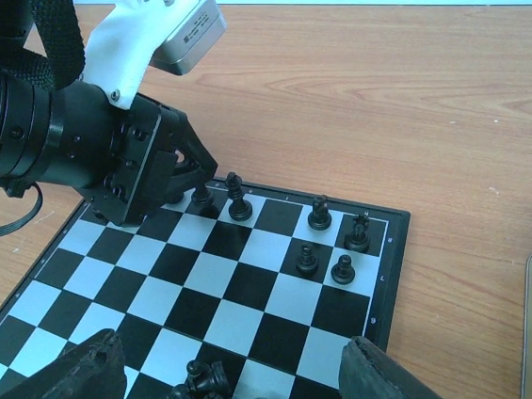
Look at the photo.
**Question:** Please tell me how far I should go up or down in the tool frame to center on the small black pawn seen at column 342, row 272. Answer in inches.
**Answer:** down: 2.8 inches

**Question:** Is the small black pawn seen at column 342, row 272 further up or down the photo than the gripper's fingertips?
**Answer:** up

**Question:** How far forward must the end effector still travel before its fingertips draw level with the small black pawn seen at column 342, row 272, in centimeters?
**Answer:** 13.6 centimeters

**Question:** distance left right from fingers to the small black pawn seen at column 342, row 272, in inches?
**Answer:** right: 2.8 inches

